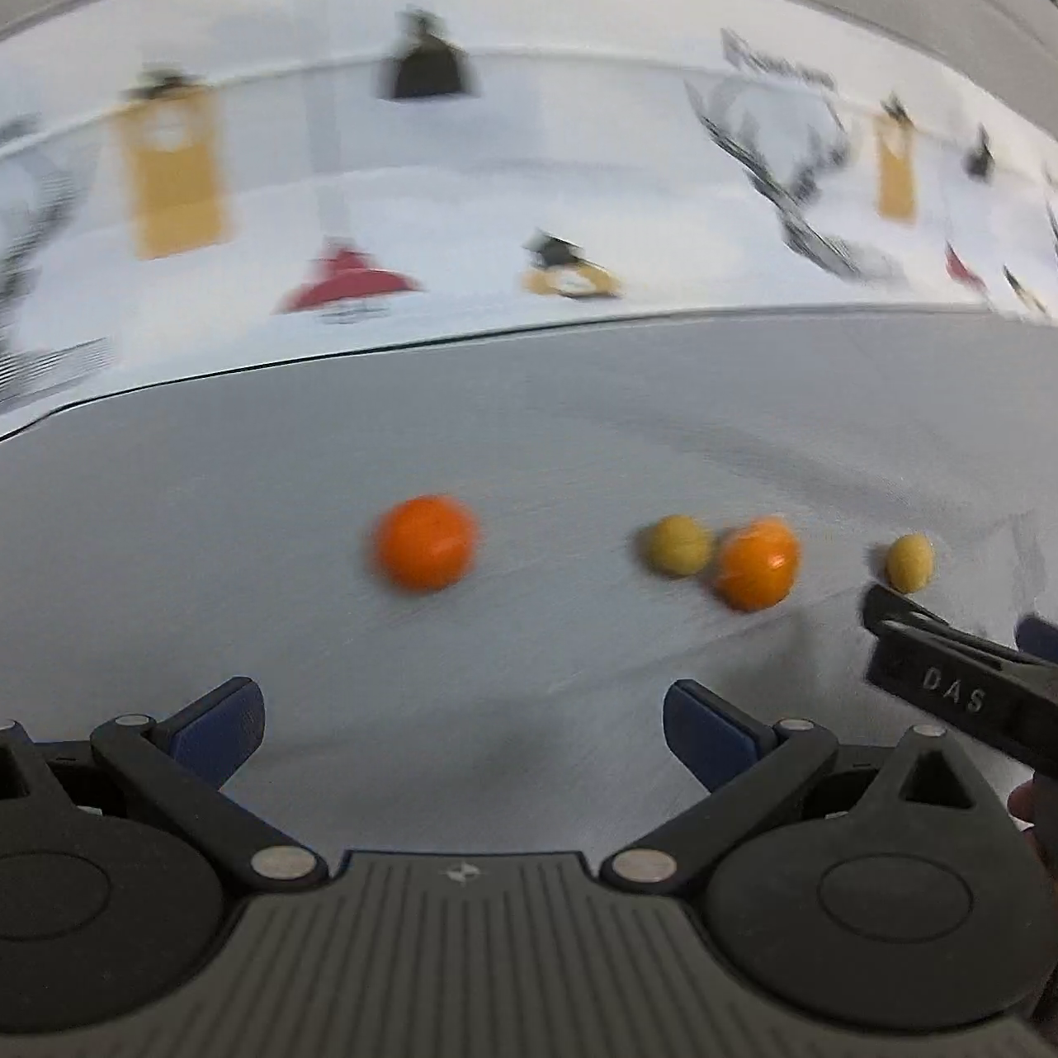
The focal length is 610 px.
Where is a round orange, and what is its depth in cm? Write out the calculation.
Position in the image: (427, 534)
Endpoints: (375, 543), (475, 543)
Apparent size = 475 - 375 = 100 px
Actual size: about 3.8 cm
Distance = focal length * actual size / apparent size = 610 * 3.8 / 100 = 23.2 cm
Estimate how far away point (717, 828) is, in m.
0.07
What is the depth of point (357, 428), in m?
0.29
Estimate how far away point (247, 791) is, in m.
0.19
